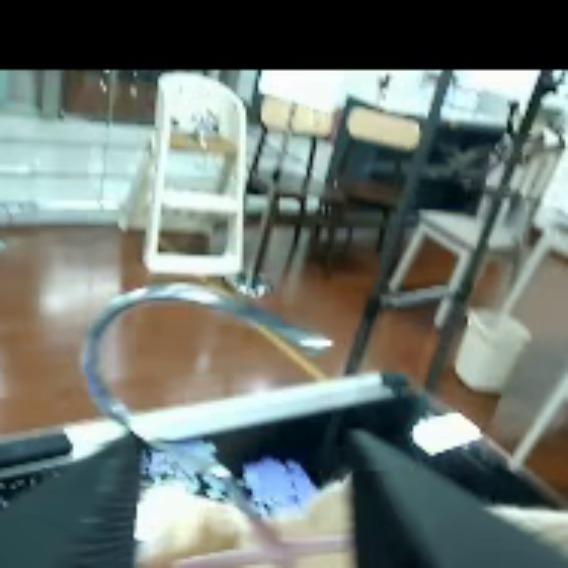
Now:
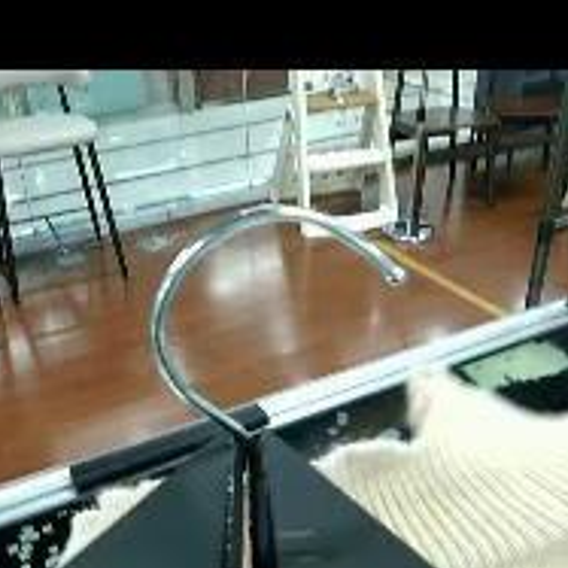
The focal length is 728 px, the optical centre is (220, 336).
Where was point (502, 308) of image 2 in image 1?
[323, 371]
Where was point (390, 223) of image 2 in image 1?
[232, 271]
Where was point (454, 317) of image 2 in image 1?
[277, 373]
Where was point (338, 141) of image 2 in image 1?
[195, 182]
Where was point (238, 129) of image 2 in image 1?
[97, 148]
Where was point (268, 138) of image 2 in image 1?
[126, 164]
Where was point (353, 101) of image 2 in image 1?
[215, 148]
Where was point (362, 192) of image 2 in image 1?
[211, 237]
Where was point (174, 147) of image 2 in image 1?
[28, 151]
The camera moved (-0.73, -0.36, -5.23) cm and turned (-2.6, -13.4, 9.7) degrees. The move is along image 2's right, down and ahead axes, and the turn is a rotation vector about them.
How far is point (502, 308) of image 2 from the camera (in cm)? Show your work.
In image 1: (323, 371)
Lens distortion: small
Without the rotation = (323, 371) rotated by (2.6, 13.4, -9.7) degrees = (507, 305)
Shift in x = 507 - 502 = 5 px, too small to triangulate
Depth ≈ 248.4 cm
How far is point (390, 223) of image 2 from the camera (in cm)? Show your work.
In image 1: (232, 271)
Lens distortion: small
Without the rotation = (232, 271) rotated by (2.6, 13.4, -9.7) degrees = (391, 219)
Shift in y = 219 - 223 = -4 px, too small to triangulate
Depth ≈ 320.7 cm
